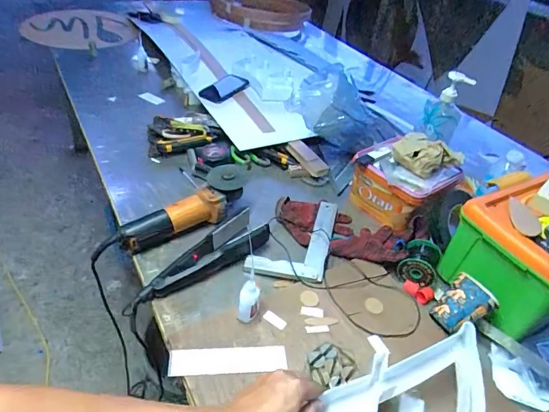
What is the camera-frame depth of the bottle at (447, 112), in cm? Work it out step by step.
Opposite edges: (459, 72), (430, 138)
Real size across the line of sight ≈ 17.1 cm
Size in the image = √((459 - 430)² + (138 - 72)²) = 72 px
Focal length ≈ 400 px
Depth = focal length · real size / size in the image = 400 · 17.1 / 72 = 95.0 cm
